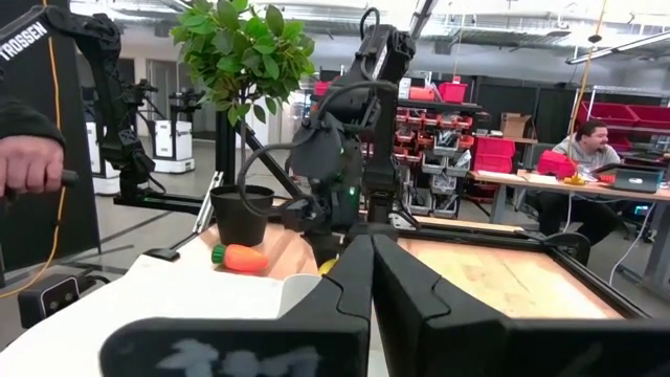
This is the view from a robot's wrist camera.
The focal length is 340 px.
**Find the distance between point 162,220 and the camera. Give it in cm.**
~316.9 centimeters

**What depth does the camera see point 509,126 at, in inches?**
~142.0 inches

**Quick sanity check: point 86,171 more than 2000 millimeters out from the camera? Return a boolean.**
True

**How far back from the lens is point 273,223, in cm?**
~80.3 centimeters

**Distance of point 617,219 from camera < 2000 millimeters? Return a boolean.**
False

